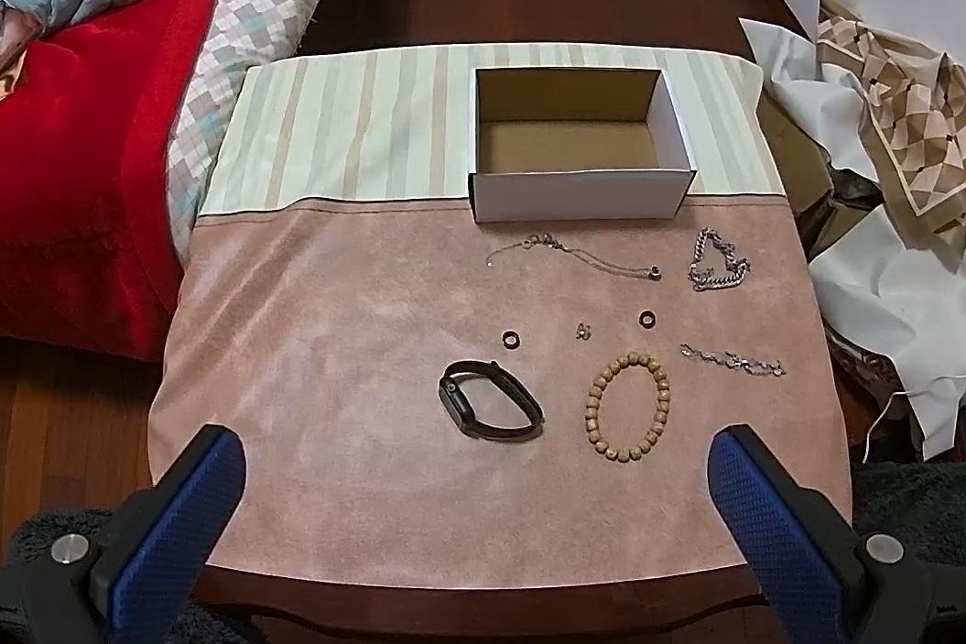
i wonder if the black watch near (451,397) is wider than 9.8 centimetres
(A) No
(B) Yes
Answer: (A)
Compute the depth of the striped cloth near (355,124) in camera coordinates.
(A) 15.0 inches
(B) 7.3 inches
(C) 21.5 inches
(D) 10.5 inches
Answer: (C)
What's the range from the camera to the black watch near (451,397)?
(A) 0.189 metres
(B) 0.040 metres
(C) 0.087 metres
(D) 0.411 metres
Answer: (D)
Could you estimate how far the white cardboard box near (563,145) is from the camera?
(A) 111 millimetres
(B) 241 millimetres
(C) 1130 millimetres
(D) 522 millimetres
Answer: (D)
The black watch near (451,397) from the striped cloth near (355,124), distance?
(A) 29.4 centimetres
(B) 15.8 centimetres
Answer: (A)
